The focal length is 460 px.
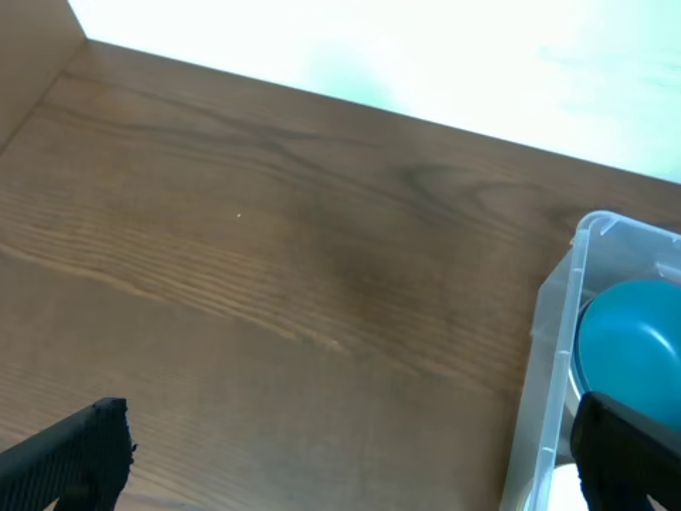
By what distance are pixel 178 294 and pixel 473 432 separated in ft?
1.175

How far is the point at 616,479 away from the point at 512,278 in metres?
0.513

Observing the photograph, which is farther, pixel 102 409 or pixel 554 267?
pixel 554 267

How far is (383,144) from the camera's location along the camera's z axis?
0.637 m

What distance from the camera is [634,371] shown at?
479mm

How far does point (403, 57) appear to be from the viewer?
0.577m

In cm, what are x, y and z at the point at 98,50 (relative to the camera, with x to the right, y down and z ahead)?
(-36.2, -30.7, 68.5)

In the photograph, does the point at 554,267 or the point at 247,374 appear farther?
the point at 554,267

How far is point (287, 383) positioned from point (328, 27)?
1.407 ft

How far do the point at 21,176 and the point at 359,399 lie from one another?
508 mm

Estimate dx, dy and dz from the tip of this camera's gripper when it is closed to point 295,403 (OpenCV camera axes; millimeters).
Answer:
(-46, 122, 390)

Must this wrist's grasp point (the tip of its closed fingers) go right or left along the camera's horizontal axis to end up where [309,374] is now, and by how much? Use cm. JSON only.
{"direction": "left", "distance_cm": 3.2}

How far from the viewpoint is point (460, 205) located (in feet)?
1.970

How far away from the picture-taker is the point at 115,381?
1.591 feet

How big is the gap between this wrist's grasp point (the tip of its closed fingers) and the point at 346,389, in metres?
0.413

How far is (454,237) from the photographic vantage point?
580 millimetres

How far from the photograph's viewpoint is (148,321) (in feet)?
1.688

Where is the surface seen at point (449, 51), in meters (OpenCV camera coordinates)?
(0.131, -0.246, 0.554)

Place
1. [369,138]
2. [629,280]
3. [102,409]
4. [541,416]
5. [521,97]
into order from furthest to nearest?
[369,138] > [521,97] > [629,280] > [541,416] > [102,409]

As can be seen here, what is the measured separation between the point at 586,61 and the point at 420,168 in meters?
0.225

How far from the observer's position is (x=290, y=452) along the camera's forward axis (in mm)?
464

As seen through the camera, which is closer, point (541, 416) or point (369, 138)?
point (541, 416)

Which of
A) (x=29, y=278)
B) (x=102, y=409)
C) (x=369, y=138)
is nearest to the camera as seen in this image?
(x=102, y=409)

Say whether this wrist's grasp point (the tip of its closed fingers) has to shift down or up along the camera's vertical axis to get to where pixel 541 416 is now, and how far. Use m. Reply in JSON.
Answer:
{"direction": "down", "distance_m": 0.106}

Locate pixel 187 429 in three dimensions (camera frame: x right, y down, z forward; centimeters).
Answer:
(-15.6, 17.7, 46.9)

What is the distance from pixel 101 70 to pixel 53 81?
67mm

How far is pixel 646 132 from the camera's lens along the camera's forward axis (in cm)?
57.7
